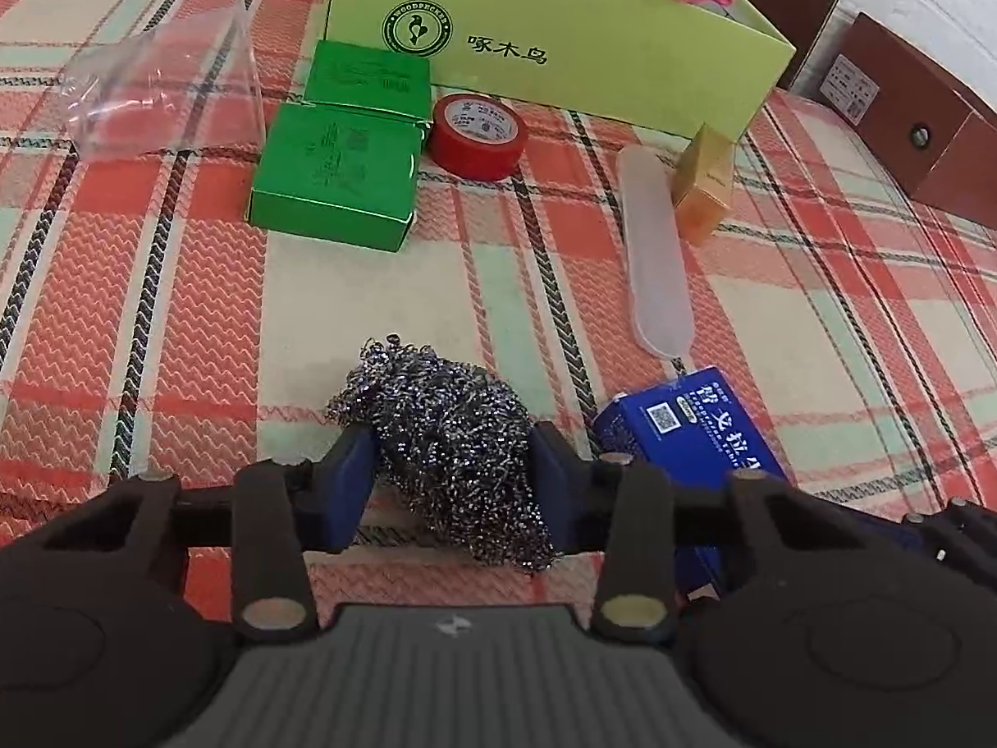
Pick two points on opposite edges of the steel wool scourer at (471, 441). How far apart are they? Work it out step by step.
Real span ~ 3.9 cm
Opposite edges: (403, 500), (521, 400)
Span in pixels = sqrt((521 - 403)**2 + (500 - 400)**2) = 155 px
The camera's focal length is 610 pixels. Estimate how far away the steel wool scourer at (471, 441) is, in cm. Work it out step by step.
Depth = focal length * real span / span in pixels = 610 * 3.9 / 155 = 15.3 cm
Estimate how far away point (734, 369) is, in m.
0.24
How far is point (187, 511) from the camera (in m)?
0.09
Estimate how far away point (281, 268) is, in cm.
21.7
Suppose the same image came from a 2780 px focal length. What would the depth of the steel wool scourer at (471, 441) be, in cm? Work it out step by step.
Depth = focal length * real span / span in pixels = 2780 * 3.9 / 155 = 69.9 cm
